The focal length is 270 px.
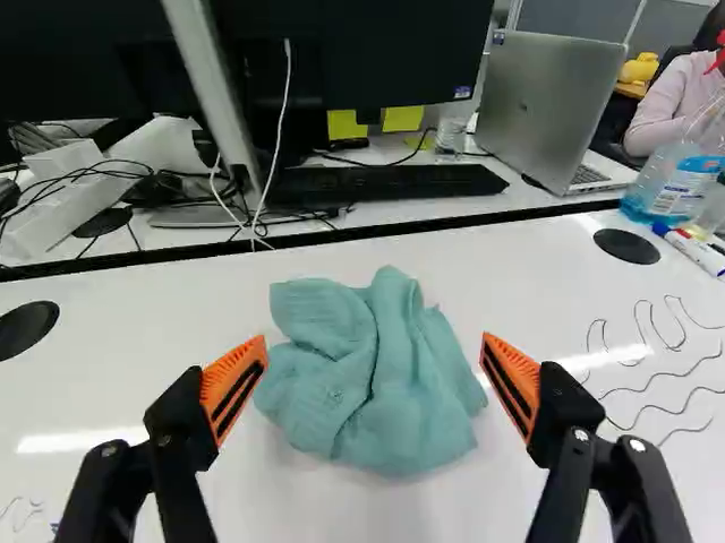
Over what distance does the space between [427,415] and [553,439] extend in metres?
0.12

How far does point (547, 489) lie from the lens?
87mm

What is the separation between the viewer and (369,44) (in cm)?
38.1

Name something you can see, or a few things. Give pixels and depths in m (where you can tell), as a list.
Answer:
- keyboard (390, 183): 0.485 m
- crumpled green towel (369, 373): 0.238 m
- laptop (554, 109): 0.462 m
- smaller scribble (22, 516)

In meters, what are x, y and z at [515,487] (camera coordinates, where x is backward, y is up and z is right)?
(-0.201, -0.157, 0.110)

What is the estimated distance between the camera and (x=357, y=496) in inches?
7.78

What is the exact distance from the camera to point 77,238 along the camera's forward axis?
41.0 cm

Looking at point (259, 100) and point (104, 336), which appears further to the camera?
point (259, 100)

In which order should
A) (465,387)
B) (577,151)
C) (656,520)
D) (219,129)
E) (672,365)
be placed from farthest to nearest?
(577,151), (219,129), (672,365), (465,387), (656,520)

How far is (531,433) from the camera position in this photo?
0.12 metres

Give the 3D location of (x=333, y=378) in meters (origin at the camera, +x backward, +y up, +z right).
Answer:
(-0.232, -0.084, -0.033)

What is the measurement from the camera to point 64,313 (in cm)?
31.3

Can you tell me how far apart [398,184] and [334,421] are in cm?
40.0

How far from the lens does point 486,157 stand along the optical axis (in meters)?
0.64

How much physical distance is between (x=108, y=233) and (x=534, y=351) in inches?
24.47

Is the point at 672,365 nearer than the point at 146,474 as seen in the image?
No

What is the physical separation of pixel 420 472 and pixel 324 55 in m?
0.51

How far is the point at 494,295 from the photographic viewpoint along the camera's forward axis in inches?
13.38
